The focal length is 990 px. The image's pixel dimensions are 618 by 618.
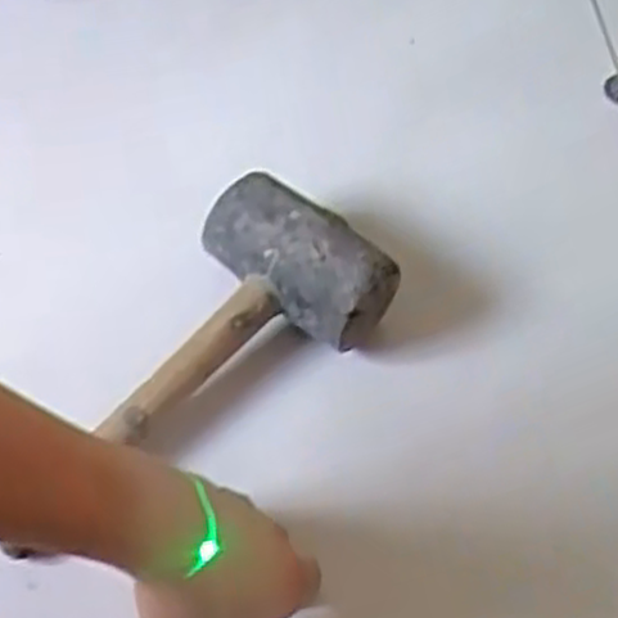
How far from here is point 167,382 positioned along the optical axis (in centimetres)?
55.7

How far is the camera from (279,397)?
1.914 ft

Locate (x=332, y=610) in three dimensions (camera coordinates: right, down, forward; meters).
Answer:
(0.011, 0.154, 0.516)

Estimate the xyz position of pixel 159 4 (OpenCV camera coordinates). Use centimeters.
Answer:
(-11.8, -24.2, 76.6)

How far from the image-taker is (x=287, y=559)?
479 mm

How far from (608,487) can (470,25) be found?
38.2cm

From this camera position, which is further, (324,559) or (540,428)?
(540,428)

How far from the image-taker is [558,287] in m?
0.646

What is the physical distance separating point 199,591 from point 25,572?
5.17 inches

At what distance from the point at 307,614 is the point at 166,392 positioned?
0.141 meters

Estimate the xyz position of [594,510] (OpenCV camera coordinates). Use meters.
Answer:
(0.156, 0.111, 0.565)

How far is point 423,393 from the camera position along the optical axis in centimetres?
60.4

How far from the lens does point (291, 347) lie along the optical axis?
0.602 metres

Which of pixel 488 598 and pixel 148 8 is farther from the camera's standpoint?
pixel 148 8

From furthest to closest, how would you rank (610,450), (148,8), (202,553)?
(148,8)
(610,450)
(202,553)

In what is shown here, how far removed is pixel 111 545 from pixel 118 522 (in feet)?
0.034

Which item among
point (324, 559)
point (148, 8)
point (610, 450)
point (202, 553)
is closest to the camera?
point (202, 553)

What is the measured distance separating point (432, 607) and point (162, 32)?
469 millimetres

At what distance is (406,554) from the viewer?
0.547 meters

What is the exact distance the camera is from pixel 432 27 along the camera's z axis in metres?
0.770

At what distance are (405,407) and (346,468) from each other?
0.055m

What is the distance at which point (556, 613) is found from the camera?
1.728 ft

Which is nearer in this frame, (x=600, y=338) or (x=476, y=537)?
(x=476, y=537)
